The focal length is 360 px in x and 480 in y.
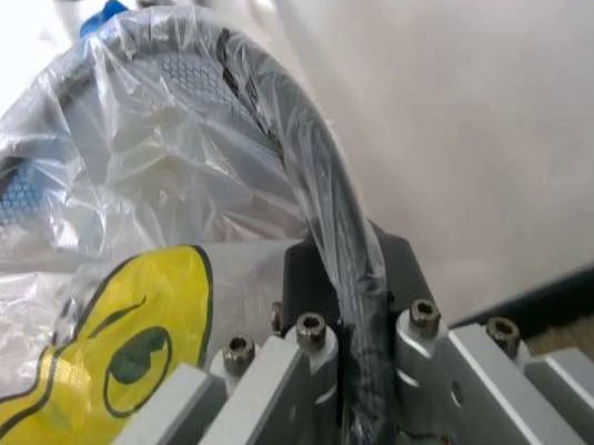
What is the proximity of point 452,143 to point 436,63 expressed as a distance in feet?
0.208

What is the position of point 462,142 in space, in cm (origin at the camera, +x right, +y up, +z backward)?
(16.8, 6.1, -36.5)

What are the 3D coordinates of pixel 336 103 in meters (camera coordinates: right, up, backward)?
(0.042, 0.093, -0.377)

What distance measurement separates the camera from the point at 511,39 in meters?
0.323

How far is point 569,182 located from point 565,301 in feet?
0.358

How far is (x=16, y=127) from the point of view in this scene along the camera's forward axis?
0.511 feet

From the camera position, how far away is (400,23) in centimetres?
33.8

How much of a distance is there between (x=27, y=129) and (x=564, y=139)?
0.419 meters

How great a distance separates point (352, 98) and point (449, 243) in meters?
0.166

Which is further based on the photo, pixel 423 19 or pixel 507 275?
pixel 507 275

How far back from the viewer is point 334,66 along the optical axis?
1.192ft

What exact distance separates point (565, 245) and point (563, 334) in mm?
86

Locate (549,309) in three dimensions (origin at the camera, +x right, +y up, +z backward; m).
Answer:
(0.288, -0.074, -0.406)

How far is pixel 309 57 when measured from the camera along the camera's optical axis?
14.44 inches

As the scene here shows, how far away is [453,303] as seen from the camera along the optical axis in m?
0.435

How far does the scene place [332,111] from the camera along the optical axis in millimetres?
381

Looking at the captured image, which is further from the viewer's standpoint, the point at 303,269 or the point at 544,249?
the point at 544,249

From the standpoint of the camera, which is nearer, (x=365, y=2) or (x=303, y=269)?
(x=303, y=269)

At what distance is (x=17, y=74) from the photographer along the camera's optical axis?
1.504 feet

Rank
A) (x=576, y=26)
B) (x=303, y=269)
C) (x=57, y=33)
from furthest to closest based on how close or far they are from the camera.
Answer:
(x=57, y=33), (x=576, y=26), (x=303, y=269)

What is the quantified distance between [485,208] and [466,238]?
0.106 ft

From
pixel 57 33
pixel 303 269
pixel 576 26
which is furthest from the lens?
pixel 57 33

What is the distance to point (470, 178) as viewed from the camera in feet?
1.234
